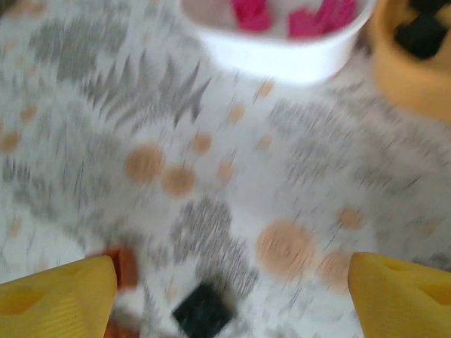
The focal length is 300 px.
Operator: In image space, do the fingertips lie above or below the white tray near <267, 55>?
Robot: The fingertips appear below the white tray near <267, 55> in the photo.
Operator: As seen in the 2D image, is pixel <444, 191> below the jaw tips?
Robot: No.
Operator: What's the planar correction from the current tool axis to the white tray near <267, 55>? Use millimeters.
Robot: Shift 31 mm right and 46 mm up.
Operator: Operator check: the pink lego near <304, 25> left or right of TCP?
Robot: right
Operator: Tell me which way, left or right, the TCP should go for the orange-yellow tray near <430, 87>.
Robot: Right!
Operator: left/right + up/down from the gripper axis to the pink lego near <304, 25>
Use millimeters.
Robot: Shift 67 mm right and 68 mm up.
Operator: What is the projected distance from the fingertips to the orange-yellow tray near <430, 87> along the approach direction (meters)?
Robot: 0.121 m or so.
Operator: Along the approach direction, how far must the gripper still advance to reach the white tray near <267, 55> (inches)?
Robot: 7.0 in forward.
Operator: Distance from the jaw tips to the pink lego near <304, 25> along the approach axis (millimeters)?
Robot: Around 211 mm to go.
